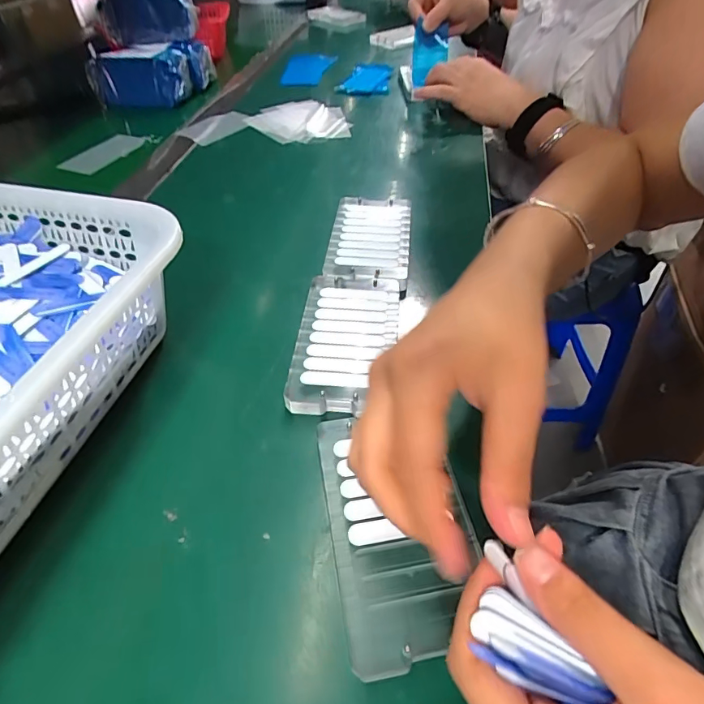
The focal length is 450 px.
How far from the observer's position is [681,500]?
1.227 feet

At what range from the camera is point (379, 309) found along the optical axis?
0.33m

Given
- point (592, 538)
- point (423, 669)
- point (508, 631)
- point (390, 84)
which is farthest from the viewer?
point (390, 84)

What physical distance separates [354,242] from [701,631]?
366mm

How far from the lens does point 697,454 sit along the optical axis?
680 mm

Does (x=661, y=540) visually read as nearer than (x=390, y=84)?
Yes

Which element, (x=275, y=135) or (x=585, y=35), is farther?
(x=275, y=135)

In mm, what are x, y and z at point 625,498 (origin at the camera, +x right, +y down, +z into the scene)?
(241, 129, 397)

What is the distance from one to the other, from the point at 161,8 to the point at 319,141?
13.07 inches

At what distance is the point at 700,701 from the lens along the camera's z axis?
0.423 ft

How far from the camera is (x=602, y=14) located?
1.515 feet

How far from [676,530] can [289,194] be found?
0.46m

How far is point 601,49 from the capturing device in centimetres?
48.1

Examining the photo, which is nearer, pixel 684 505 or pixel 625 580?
pixel 625 580

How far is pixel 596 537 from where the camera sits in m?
0.36

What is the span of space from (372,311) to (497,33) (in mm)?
620

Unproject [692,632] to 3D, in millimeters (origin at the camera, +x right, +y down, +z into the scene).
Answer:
(227, 187, 301)

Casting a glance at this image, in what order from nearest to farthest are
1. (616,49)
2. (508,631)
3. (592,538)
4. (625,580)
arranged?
(508,631) < (625,580) < (592,538) < (616,49)

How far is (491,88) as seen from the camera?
0.56m

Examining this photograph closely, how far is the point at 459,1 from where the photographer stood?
2.170ft

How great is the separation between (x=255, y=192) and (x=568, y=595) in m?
0.44

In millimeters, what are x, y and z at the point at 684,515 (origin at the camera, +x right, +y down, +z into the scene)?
(268, 132, 364)

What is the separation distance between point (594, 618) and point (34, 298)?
0.34 m
